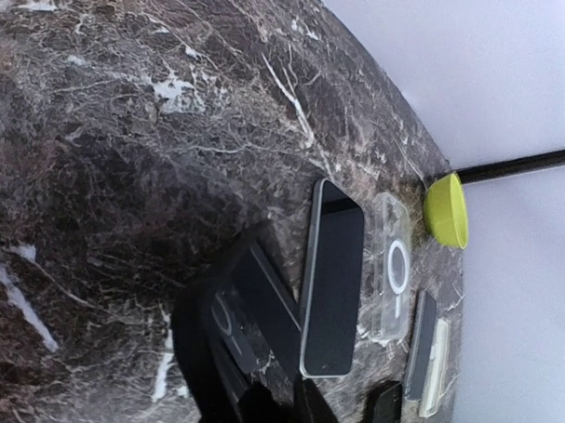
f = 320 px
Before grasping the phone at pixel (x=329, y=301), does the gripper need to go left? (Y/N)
N
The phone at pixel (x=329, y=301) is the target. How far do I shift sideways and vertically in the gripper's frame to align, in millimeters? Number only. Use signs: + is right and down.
(47, 53)
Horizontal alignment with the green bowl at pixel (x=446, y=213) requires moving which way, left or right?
right
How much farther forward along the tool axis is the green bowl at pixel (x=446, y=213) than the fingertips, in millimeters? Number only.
295
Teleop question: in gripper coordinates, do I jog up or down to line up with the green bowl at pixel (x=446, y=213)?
down
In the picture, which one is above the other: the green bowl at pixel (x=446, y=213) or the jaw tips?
the green bowl at pixel (x=446, y=213)
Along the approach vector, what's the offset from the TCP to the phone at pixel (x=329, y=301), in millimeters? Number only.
118
